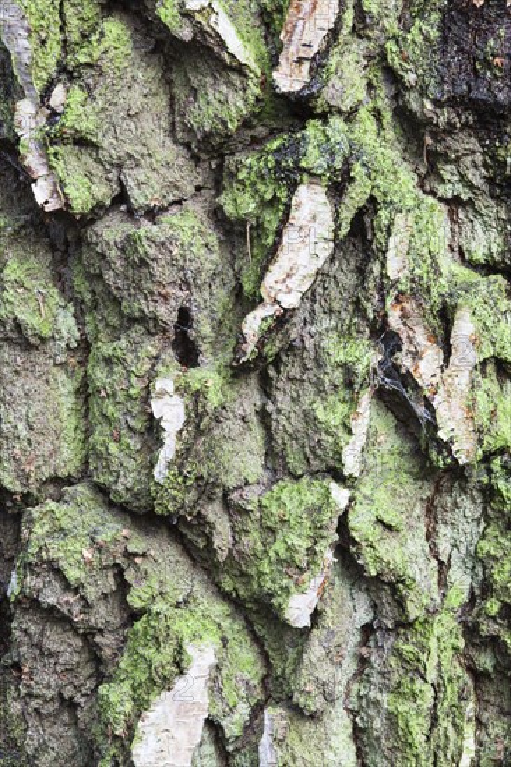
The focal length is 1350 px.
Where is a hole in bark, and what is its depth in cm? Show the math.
Position in the image: (184, 339)
Opposite edges: (182, 307), (187, 367)
Apparent size = √((187 - 182)² + (367 - 307)²) = 60 px
Actual size ≈ 3.1 cm
Depth = focal length × actual size / apparent size = 1350 × 3.1 / 60 = 69.8 cm
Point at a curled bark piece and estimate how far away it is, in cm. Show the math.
Position in the image: (292, 262)
Opposite edges: (243, 361), (324, 190)
Apparent size = √((324 - 243)² + (361 - 190)²) = 189 px
Actual size ≈ 9.4 cm
Depth = focal length × actual size / apparent size = 1350 × 9.4 / 189 = 67.1 cm
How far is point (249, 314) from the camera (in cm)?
68.0
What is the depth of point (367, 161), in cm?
67.7
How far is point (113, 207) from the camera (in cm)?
70.2
